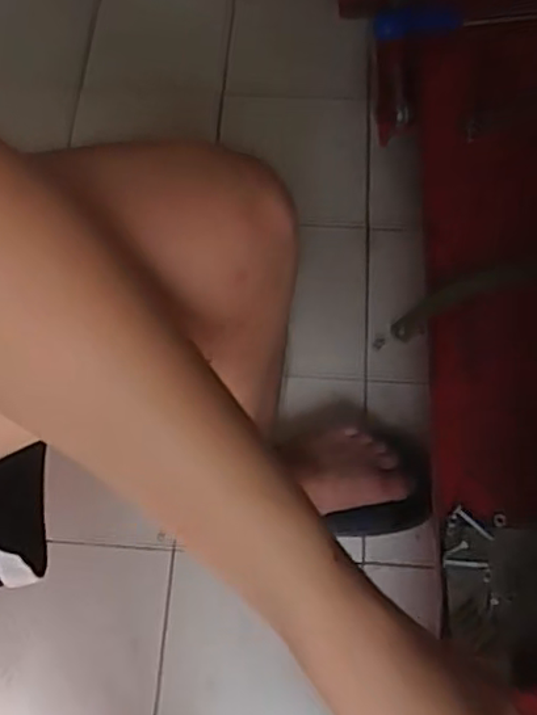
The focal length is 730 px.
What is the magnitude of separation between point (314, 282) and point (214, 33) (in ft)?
1.383

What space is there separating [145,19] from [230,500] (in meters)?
0.949

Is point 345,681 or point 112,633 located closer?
point 345,681

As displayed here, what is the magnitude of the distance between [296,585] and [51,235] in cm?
14.9

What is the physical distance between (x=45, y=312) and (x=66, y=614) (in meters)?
0.602

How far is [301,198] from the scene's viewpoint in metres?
0.999

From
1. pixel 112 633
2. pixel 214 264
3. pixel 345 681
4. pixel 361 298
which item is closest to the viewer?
pixel 345 681

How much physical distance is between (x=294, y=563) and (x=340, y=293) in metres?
0.640

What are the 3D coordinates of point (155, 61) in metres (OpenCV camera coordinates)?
(-0.161, -0.425, 1.016)

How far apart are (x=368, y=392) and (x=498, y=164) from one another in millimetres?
281

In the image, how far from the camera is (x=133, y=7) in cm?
101.6

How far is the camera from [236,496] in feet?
0.846

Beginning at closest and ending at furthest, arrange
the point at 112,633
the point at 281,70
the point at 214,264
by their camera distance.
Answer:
the point at 214,264 → the point at 112,633 → the point at 281,70

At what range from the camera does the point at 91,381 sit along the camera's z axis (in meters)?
0.259

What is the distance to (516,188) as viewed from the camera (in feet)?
2.295

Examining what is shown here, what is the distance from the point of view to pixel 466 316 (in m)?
0.637

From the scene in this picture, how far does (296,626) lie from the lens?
0.820 ft

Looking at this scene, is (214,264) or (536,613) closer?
(214,264)

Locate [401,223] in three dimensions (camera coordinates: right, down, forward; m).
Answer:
(0.161, -0.163, 0.877)

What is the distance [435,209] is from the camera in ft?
2.408

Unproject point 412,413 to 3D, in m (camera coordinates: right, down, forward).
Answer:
(0.159, 0.061, 0.811)

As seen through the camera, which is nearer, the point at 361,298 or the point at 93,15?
the point at 361,298

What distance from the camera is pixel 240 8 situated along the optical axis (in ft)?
3.380
